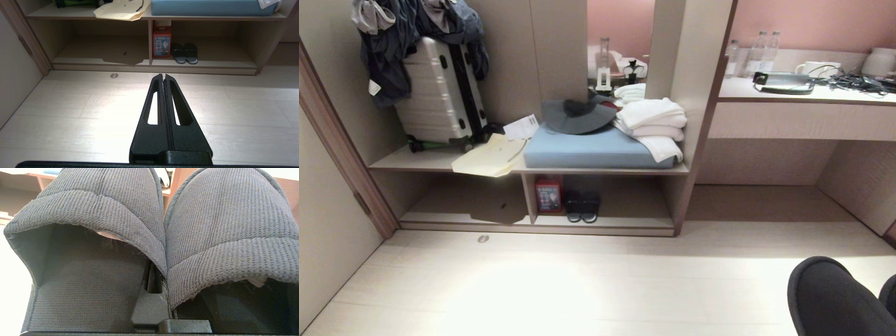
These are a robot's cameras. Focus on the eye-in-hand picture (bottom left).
Need depth of pixel (171, 185) from the camera. (Unit: cm) Round it.
Answer:
about 88 centimetres
